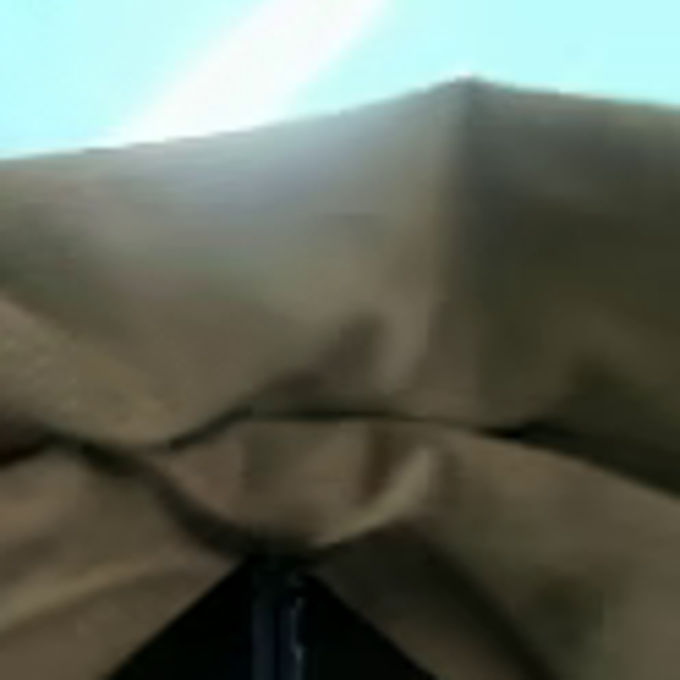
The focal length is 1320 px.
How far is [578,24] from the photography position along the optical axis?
25.7 cm

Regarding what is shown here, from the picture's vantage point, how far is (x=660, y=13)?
0.908 ft

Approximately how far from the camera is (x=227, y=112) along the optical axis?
0.649 feet

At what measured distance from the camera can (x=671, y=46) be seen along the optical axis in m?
0.28

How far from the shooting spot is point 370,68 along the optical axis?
0.713ft
